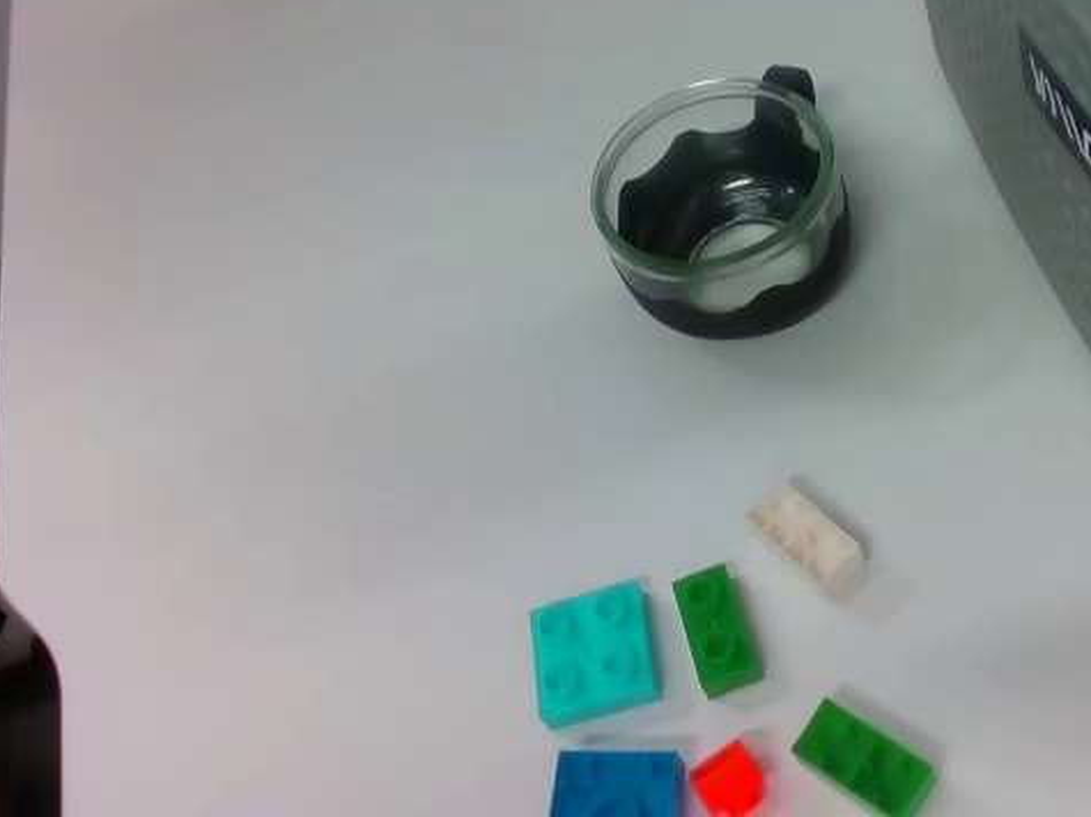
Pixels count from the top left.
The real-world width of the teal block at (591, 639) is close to 3 cm.
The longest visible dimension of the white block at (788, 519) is 3 cm.
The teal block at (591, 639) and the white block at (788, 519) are 6 cm apart.
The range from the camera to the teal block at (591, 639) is 38 cm.
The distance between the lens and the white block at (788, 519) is 39 cm.
